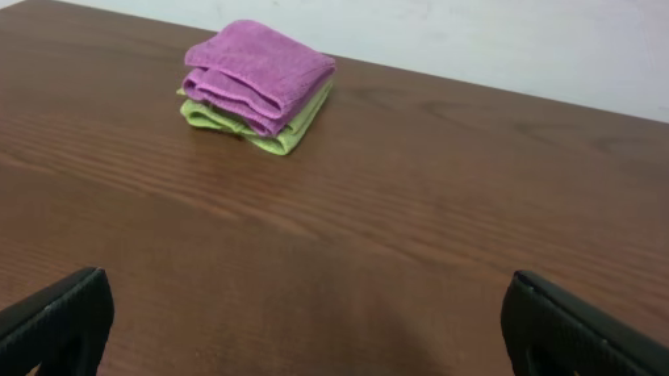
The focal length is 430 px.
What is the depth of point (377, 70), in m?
0.595
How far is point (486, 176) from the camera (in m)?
0.417
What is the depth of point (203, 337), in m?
0.250
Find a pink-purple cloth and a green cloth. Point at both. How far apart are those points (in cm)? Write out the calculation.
Pink-purple cloth: pixel (258, 74), depth ≈ 38.6 cm
Green cloth: pixel (203, 115), depth ≈ 41.2 cm
Gap across the image ≈ 6.6 cm
Depth gap = 41.2 − 38.6 = 2.6 cm
Total distance = √(gap across the image² + depth gap²) = √(6.6² + 2.6²) = 7.1 cm
